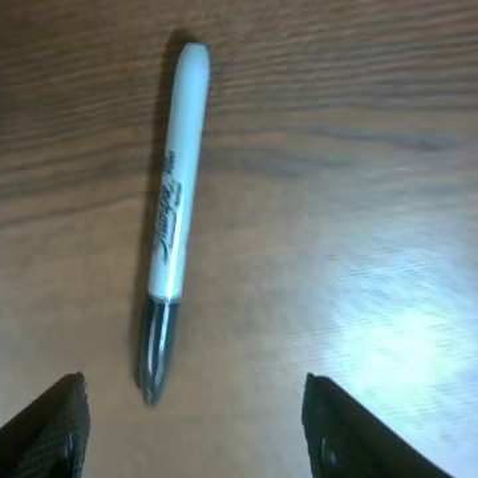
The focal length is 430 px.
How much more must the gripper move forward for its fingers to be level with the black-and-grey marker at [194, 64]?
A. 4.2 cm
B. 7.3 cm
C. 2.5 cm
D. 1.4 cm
B. 7.3 cm
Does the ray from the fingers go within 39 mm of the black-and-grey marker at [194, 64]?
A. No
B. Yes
A. No
